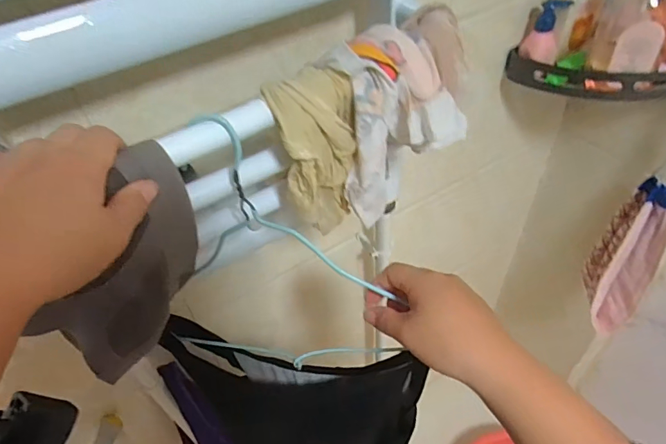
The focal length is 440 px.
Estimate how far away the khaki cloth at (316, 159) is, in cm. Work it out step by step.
Opposite edges: (302, 68), (343, 220)
True span ~ 13.1 cm
Span in pixels = sqrt((343 - 302)**2 + (220 - 68)**2) = 157 px
Depth = focal length * true span / span in pixels = 440 * 13.1 / 157 = 36.7 cm
